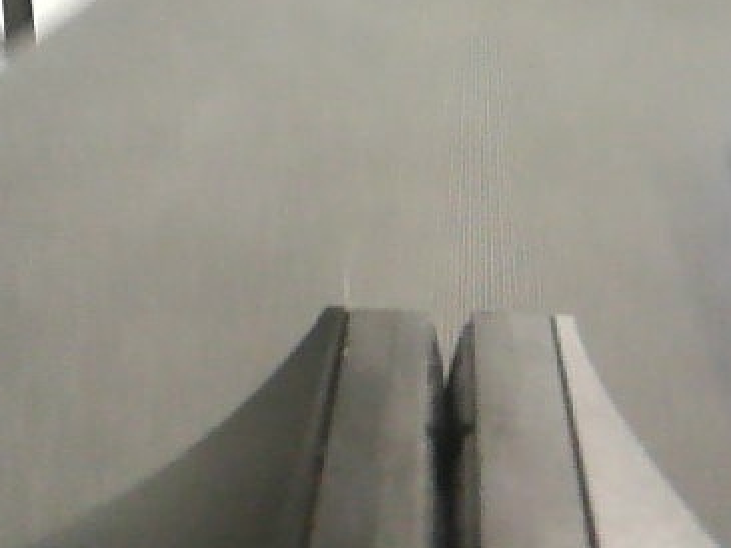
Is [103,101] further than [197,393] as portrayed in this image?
Yes

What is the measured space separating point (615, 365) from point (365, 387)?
0.30 metres

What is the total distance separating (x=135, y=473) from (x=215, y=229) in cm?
15.2

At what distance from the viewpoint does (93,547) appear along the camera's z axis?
0.07 m

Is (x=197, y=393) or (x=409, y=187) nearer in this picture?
(x=197, y=393)

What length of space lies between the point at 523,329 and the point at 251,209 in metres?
0.36

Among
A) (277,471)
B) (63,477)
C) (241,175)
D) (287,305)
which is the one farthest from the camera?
(241,175)

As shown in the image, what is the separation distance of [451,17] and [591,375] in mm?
659

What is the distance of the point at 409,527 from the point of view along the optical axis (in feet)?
0.26

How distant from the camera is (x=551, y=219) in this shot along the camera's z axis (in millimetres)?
473

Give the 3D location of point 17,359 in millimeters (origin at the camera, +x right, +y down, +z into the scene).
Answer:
(-119, 28, 354)

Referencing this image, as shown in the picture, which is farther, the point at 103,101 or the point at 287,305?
the point at 103,101

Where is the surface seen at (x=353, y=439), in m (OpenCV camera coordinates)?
(-0.001, 0.014, 0.088)

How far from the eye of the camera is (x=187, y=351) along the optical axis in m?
0.36

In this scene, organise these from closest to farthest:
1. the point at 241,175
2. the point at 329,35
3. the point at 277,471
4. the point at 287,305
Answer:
1. the point at 277,471
2. the point at 287,305
3. the point at 241,175
4. the point at 329,35

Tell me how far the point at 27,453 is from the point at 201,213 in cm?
16.1

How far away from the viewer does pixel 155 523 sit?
75mm

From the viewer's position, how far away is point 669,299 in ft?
1.37

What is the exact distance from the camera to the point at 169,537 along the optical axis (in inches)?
2.88

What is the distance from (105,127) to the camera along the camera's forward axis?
0.53 meters

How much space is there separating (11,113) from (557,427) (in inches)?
19.47

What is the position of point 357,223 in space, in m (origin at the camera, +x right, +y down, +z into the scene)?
(-0.004, -0.024, 0.457)

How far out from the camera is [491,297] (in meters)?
0.41
